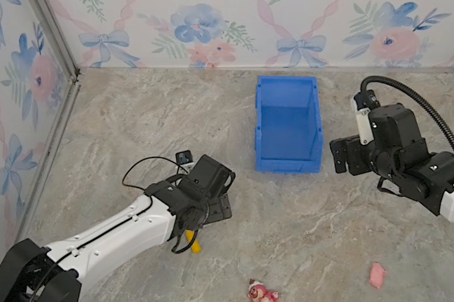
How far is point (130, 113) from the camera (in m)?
1.129
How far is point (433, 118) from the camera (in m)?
0.550
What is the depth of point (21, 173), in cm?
99.4
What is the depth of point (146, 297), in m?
0.830
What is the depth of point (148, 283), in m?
0.848
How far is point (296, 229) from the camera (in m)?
0.920
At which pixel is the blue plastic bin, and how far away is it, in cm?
(280, 101), 111.2 cm
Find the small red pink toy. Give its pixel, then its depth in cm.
(267, 299), 79.5 cm
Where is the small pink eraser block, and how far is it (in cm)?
(377, 274), 83.7 cm
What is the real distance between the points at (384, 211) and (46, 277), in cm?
73.1
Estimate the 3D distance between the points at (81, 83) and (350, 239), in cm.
86.5
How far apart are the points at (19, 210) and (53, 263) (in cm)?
63.6
